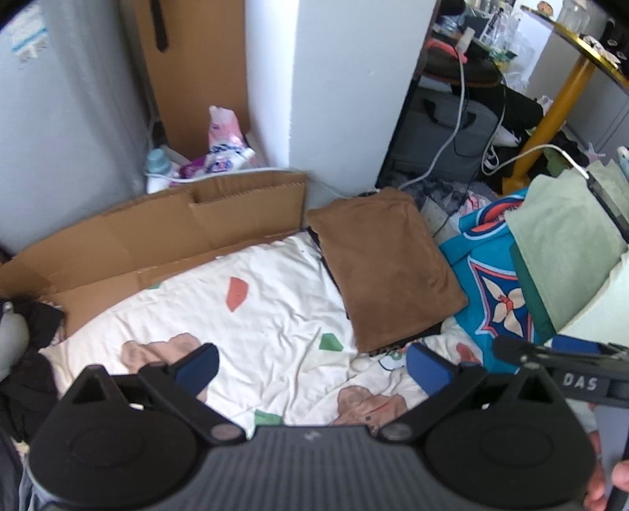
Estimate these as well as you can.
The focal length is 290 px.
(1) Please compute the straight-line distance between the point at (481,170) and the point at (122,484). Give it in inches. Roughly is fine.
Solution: roughly 47 inches
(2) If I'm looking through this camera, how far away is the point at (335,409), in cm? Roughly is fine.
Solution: roughly 58 centimeters
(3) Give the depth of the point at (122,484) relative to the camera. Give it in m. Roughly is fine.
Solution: roughly 0.04 meters
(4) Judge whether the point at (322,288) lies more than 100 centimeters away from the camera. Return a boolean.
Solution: false
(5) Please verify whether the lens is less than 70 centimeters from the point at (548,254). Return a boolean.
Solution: true
